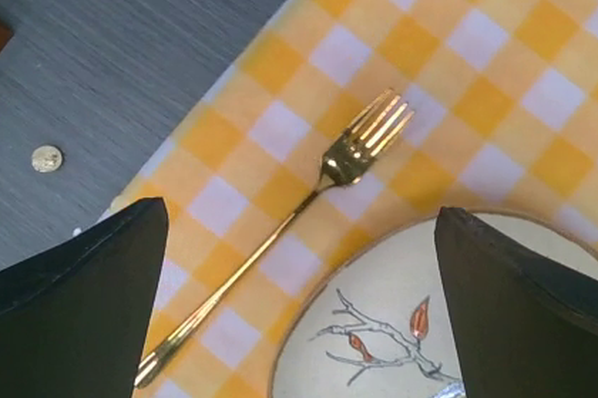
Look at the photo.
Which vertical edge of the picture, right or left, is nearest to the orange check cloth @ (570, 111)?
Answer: right
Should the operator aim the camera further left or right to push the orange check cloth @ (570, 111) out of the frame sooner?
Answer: left
